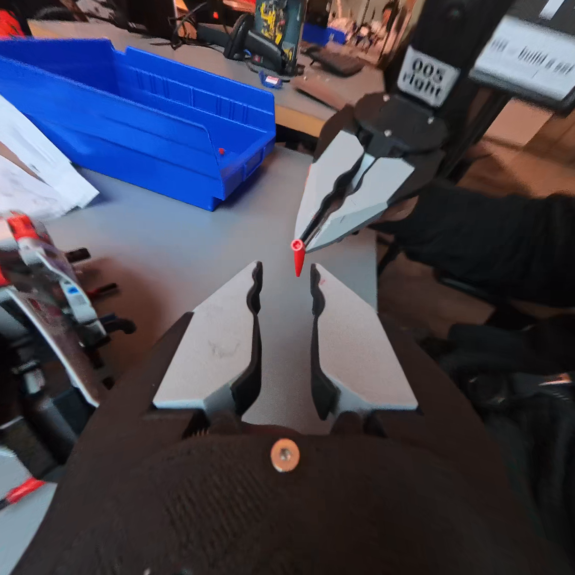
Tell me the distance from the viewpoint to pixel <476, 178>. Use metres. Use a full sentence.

Pixel <476, 178> lies at roughly 2.931 m from the camera.

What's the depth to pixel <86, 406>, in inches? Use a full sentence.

Relative to the camera, pixel <86, 406> sits at a depth of 4.2 in.

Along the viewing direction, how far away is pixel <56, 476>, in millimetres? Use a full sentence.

Pixel <56, 476> is at a depth of 105 mm.

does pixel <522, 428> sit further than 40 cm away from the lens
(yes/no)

No

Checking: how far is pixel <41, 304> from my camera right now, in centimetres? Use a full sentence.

The camera is separated from pixel <41, 304> by 11.2 cm.

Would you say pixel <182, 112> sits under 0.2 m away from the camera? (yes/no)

No

